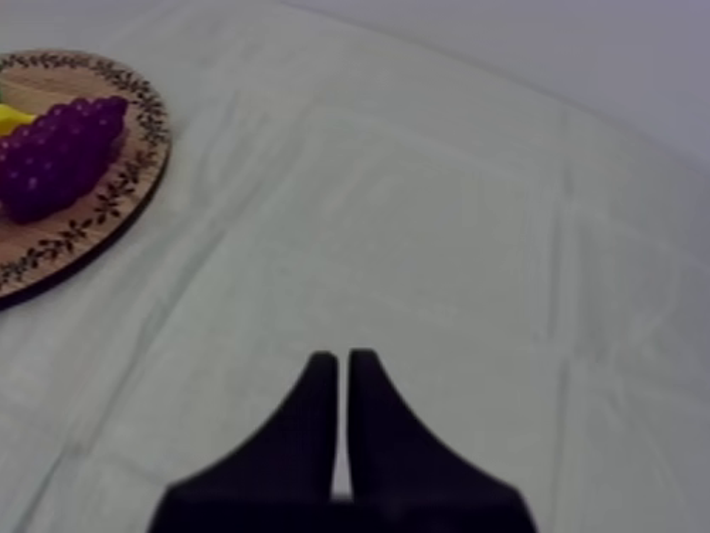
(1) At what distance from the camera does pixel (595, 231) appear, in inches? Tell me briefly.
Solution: Estimated at 17.2 inches.
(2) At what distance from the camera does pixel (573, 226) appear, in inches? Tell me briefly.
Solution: Estimated at 17.2 inches.
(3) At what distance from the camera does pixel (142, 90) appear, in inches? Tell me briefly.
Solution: Estimated at 17.2 inches.
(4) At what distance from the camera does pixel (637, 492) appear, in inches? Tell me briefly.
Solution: Estimated at 11.0 inches.
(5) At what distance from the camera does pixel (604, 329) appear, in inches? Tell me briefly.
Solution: Estimated at 14.4 inches.
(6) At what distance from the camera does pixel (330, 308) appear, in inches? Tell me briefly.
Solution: Estimated at 13.2 inches.
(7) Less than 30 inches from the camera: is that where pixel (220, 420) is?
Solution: yep
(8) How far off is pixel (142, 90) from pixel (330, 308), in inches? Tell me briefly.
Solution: It's about 10.5 inches.
